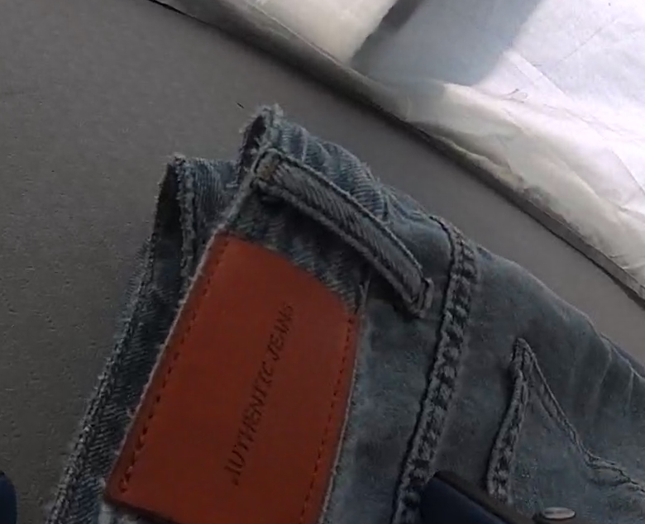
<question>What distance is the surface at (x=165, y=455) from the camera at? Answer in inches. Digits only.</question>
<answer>3.8</answer>
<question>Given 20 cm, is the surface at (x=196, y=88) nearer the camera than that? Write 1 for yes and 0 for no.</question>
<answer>0</answer>
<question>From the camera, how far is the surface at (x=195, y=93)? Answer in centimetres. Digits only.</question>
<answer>30.6</answer>
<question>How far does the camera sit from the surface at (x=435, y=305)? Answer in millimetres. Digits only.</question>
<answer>164</answer>
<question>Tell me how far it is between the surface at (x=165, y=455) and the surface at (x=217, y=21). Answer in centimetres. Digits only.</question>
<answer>33.4</answer>
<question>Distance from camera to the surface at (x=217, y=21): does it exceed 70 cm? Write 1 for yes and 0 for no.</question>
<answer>0</answer>
